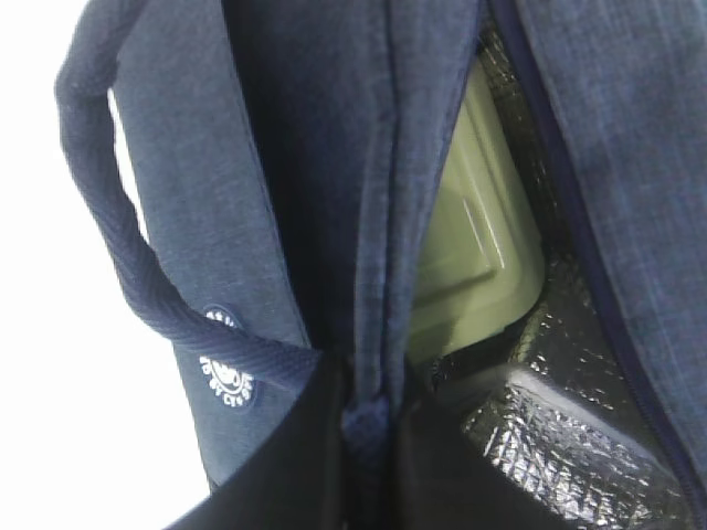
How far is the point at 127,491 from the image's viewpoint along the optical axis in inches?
9.38

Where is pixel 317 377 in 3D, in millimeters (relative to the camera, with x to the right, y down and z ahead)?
(-7, 25, 103)

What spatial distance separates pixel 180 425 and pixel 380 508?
0.180m

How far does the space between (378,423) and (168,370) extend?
0.183 metres

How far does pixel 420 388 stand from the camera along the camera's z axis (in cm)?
10.0

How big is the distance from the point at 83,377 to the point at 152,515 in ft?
0.224

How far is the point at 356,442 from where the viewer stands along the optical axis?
0.289ft

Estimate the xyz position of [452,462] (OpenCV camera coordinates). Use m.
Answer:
(0.014, 0.030, 0.076)

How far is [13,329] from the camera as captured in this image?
0.746ft

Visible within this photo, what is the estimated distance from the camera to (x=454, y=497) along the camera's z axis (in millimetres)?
67

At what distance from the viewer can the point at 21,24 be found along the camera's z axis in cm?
23.4

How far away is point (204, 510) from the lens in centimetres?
6.4

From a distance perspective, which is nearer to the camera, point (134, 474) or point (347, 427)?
point (347, 427)

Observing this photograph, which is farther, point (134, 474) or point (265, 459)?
point (134, 474)

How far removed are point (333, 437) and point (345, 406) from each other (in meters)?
0.010

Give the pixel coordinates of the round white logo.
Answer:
(227, 381)

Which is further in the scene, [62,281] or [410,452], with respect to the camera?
[62,281]

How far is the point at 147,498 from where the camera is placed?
241mm
